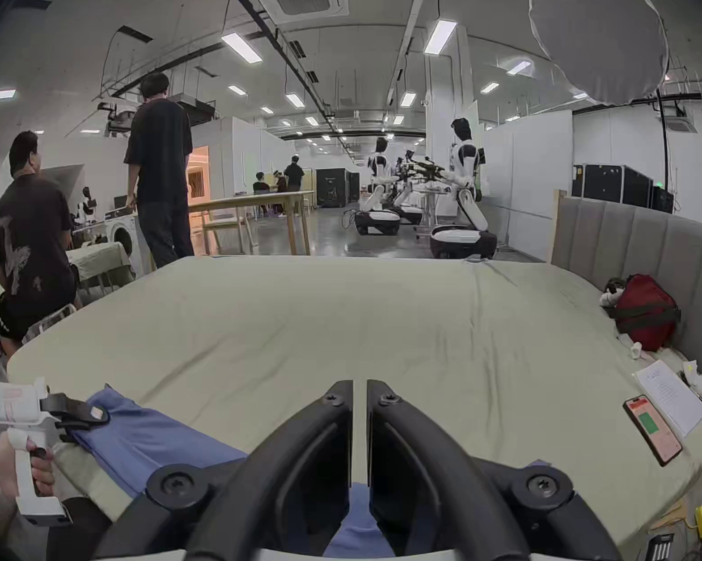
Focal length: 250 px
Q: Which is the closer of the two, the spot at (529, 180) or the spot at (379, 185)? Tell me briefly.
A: the spot at (529, 180)
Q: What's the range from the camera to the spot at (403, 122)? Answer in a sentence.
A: The camera is 7.2 metres from the spot at (403, 122).
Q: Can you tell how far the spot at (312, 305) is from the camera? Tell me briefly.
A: Depth: 0.7 metres.
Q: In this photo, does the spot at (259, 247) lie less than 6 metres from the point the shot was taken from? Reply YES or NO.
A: YES
